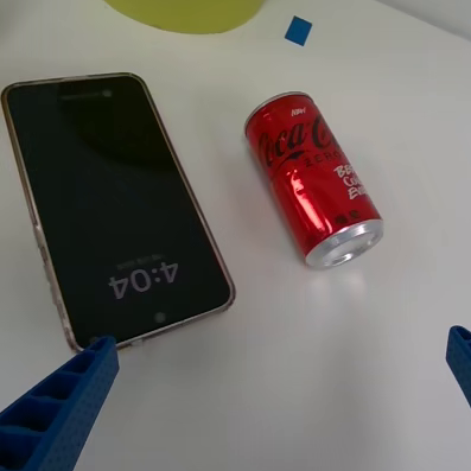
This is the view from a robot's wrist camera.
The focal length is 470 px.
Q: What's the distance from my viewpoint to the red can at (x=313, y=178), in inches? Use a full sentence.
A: The z-distance from the camera to the red can at (x=313, y=178) is 11 in.
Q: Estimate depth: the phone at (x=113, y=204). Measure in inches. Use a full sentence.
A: The phone at (x=113, y=204) appears at a camera distance of 9 in.
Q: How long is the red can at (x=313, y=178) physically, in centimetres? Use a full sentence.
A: The longest visible dimension of the red can at (x=313, y=178) is 11 cm.
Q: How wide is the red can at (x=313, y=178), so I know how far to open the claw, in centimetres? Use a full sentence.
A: The true width of the red can at (x=313, y=178) is 5 cm.
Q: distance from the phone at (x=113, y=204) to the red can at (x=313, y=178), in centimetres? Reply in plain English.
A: Straight-line distance, the phone at (x=113, y=204) to the red can at (x=313, y=178): 11 cm.
